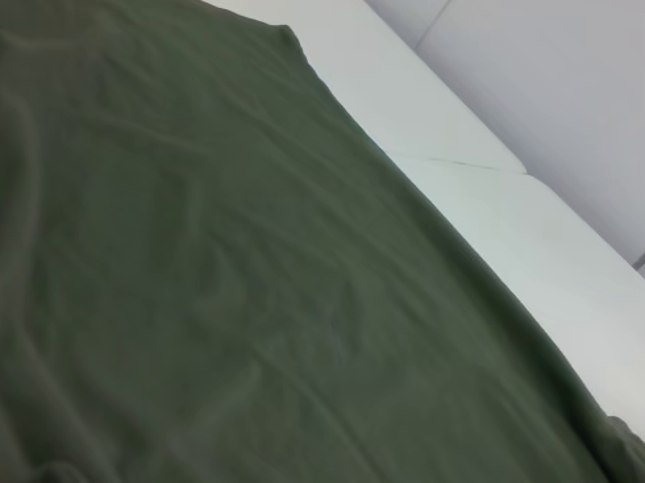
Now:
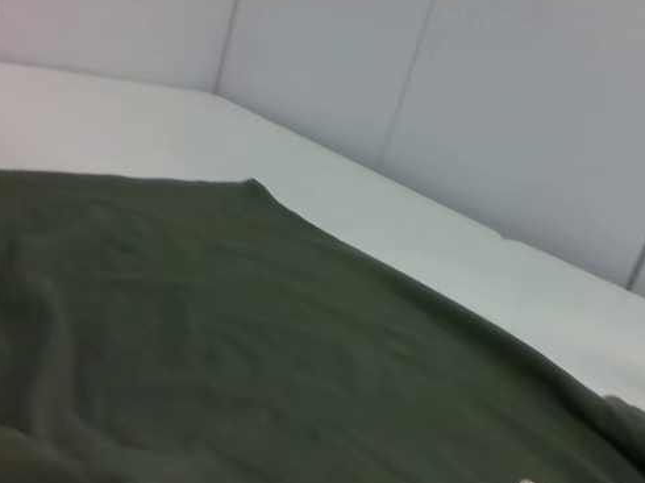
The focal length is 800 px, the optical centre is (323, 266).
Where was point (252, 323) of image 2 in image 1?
[258, 229]
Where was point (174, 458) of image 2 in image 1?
[138, 423]
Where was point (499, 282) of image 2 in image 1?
[518, 232]
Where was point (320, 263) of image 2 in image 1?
[343, 163]
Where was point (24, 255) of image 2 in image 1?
[3, 63]
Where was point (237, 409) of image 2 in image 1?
[224, 356]
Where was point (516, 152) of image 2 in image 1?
[574, 83]
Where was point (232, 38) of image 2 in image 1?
out of view
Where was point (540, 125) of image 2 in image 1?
[611, 64]
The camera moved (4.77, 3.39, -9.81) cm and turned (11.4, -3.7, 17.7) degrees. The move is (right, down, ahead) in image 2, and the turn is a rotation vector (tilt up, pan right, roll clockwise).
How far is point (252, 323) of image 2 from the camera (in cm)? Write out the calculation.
Same point in image 1: (258, 229)
Lens distortion: small
Without the rotation = (258, 229) rotated by (-11.4, 3.7, -17.7) degrees = (325, 400)
Shift in y = 400 − 323 = 77 px
Pixels from centre = 400 − 266 = 134 px
Depth = (focal length × move down − pixels from centre × move ahead) ÷ shift = (800 × 3.39 − 134 × (-9.81)) ÷ 77 = (2712 − (-1314.54)) ÷ 77 = 4026.54 ÷ 77 = 52.3 cm
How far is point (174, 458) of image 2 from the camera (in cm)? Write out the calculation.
Same point in image 1: (138, 423)
Lens distortion: small
Without the rotation = (138, 423) rotated by (-11.4, 3.7, -17.7) degrees = (265, 637)
Shift in y = 637 − 458 = 179 px
Pixels from centre = 637 − 266 = 371 px
Depth = (focal length × move down − pixels from centre × move ahead) ÷ shift = (800 × 3.39 − 371 × (-9.81)) ÷ 179 = (2712 − (-3639.51)) ÷ 179 = 6351.51 ÷ 179 = 35.5 cm
